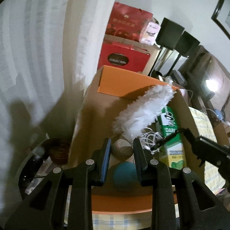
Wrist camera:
What distance is the spot at pixel [73, 137] from the camera at? (Unit: inches) Digits only.
5.5
Find the depth of the round wooden ball at pixel [122, 149]. (Unit: inches) Digits only.
4.3
How much farther than the spot at pixel [29, 107] is the spot at pixel [49, 142] from the camera? (Unit: inches) Digits only.
5.7
is the spot at pixel [163, 77] more distant from the lens than the white feather duster at pixel [145, 113]
yes
What depth would a depth sensor at the camera report for the spot at pixel [189, 166]? (Unit: inches) Digits only.
7.9
For this image, is the spot at pixel [44, 136] less than 38 in away from the camera?
yes
Camera distance of the spot at pixel [163, 93]? (Unit: inches) Digits only.
9.8
